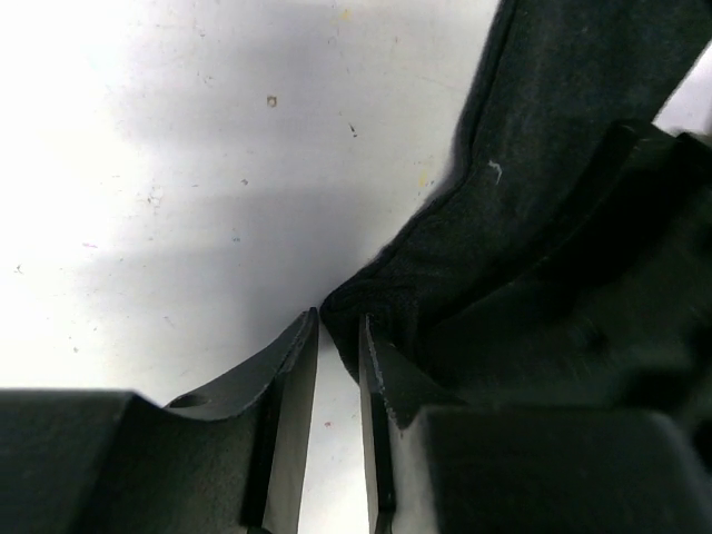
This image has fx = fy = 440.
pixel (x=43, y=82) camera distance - 93 mm
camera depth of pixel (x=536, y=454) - 32 mm
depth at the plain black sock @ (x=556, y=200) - 159 mm
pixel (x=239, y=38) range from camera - 106 mm
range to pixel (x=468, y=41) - 134 mm
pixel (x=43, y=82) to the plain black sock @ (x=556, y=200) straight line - 157 mm
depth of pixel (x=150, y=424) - 36 mm
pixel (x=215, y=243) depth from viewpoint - 126 mm
